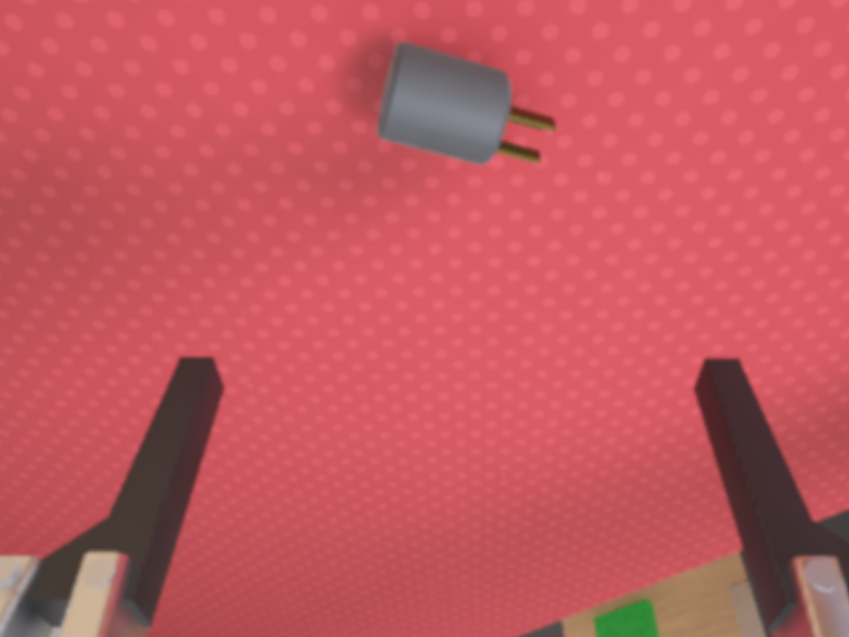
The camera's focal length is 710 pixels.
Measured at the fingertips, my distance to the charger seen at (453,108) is 10 cm.
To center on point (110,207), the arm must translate left.
